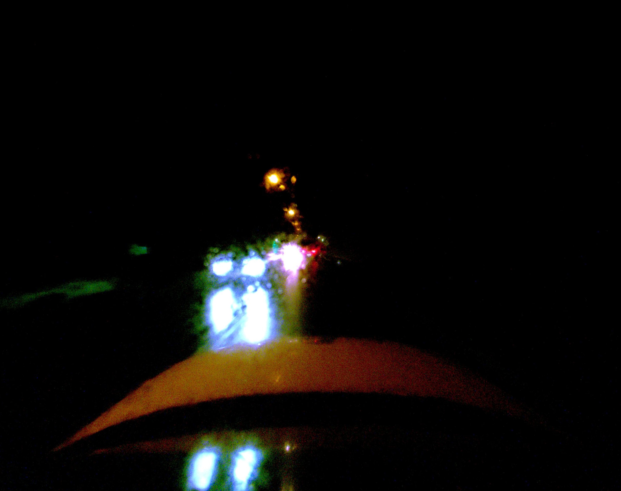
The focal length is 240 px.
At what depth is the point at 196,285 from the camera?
33.4 ft

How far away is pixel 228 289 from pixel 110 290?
5003 mm

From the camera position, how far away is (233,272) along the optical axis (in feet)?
41.1

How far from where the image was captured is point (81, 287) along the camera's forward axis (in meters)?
6.95

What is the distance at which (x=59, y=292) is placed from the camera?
6337 millimetres

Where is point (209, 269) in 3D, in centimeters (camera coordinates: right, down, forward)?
(-639, 150, 1518)

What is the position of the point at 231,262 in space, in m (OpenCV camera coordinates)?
(-4.16, 0.88, 12.55)

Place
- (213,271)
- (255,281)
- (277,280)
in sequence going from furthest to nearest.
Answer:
1. (213,271)
2. (255,281)
3. (277,280)

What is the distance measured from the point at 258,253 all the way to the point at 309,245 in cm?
1649

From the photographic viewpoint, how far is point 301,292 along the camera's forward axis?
8282 millimetres

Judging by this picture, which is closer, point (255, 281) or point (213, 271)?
point (255, 281)

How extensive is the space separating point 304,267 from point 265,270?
1610 centimetres

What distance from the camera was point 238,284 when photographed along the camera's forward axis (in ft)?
41.2

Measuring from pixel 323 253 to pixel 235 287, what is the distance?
1757 centimetres

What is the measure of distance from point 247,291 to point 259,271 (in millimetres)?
1189

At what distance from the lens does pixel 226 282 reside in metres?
12.4

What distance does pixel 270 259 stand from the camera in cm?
1310

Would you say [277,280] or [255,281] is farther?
[255,281]

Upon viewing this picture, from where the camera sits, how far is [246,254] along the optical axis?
1265 cm

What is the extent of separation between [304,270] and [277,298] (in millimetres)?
21248

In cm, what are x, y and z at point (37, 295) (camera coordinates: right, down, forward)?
(-662, 119, 585)

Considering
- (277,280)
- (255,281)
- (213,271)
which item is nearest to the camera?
(277,280)
